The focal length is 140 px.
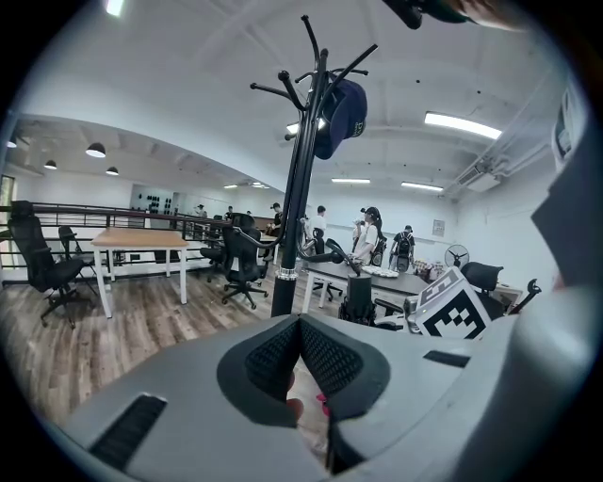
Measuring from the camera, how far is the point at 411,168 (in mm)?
3347

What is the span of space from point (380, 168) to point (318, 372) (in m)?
5.148

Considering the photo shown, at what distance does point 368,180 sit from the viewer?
428.5 cm

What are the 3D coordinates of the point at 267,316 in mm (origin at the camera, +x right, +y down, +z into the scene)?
(-417, 917, 1570)

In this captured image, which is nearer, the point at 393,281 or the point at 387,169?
the point at 393,281

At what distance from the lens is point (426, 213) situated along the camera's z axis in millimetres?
3885

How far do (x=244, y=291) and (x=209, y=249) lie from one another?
3.440 feet

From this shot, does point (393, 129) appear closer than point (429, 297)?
No

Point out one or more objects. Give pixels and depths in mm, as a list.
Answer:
- navy cap (344,114): 247 mm

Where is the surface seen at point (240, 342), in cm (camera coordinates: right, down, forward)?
(-3.3, 5.5, 6.4)

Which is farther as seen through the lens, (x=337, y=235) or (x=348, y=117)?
(x=337, y=235)

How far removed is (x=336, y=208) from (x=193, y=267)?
4.621m

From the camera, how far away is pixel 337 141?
28.2 cm

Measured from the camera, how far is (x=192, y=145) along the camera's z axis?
1860 mm

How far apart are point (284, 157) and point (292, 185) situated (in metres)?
4.382

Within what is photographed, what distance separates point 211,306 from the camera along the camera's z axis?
4.833 feet

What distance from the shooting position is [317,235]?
87.34 inches

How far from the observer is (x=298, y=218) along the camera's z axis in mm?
296
